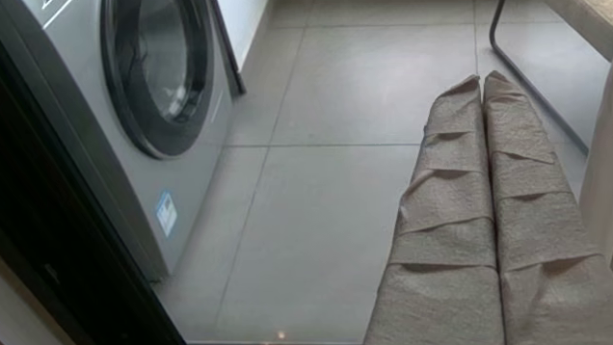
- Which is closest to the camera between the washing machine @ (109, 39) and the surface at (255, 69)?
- the washing machine @ (109, 39)
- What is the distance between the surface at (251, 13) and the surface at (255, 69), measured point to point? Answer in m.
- 0.17 meters
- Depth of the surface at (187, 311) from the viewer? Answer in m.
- 1.44 meters
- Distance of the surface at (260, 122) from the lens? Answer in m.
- 1.78 meters
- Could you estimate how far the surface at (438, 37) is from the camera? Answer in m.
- 1.91 meters
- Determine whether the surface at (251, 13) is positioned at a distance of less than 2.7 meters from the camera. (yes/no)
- yes
